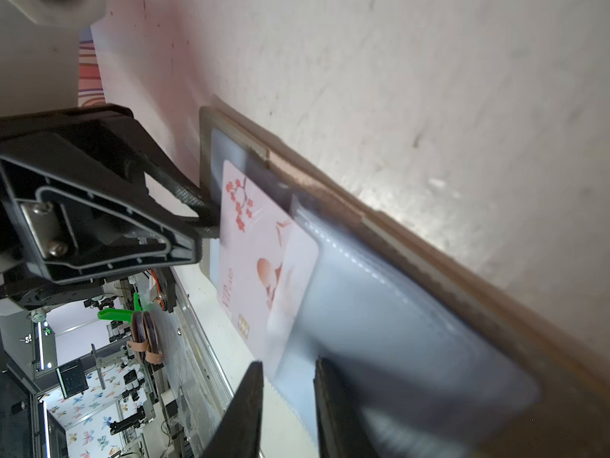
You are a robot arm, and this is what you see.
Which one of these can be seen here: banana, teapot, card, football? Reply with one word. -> Card
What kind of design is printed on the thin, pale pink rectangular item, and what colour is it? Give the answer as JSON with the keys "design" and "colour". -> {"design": "floral", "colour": "red"}
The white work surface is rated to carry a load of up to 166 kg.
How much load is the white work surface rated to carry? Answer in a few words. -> Up to 166 kg
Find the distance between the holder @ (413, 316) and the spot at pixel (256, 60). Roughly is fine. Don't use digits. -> nine centimetres
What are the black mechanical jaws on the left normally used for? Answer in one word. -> Gripping
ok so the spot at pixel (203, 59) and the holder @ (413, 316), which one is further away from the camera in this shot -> the spot at pixel (203, 59)
